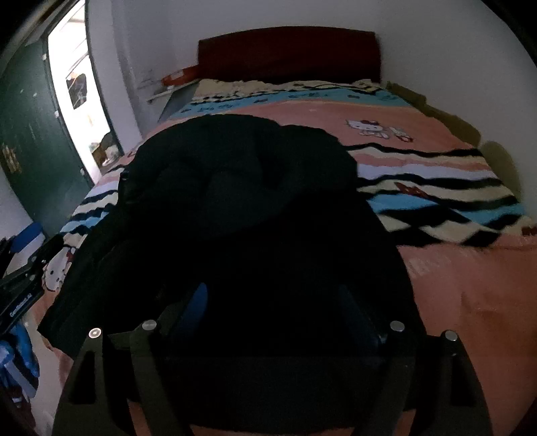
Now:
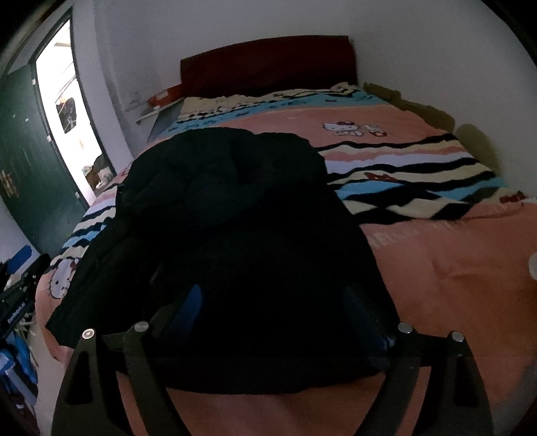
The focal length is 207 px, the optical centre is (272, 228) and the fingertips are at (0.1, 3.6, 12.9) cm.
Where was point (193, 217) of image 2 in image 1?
[211, 221]
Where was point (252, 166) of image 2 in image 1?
[279, 165]
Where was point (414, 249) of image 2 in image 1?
[446, 280]
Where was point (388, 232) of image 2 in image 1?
[423, 258]
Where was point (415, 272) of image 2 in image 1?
[446, 306]
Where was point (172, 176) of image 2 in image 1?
[185, 172]
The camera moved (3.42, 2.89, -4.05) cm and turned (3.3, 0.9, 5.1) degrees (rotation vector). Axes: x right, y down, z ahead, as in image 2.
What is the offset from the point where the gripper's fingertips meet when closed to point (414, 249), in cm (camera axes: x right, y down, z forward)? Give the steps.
Match in image 1: (446, 280)
Lens distortion: too large to triangulate
Estimated depth ~ 22.7 cm
Right of the camera ~ 18.9 cm
Down from the camera ~ 2.8 cm
From the fingertips = (right, down, depth) - fingertips = (18.9, 2.8, 22.7) - (0.1, 3.6, 12.9) = (18.8, -0.8, 9.8) cm
Between the fingers? no
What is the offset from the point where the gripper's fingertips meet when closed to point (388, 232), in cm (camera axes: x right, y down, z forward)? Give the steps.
Match in image 1: (423, 258)
Lens distortion: too large to triangulate
Estimated depth ~ 26.0 cm
Right of the camera ~ 16.4 cm
Down from the camera ~ 0.5 cm
From the fingertips = (right, down, depth) - fingertips = (16.4, 0.5, 26.0) - (0.1, 3.6, 12.9) = (16.3, -3.1, 13.1) cm
Between the fingers? no
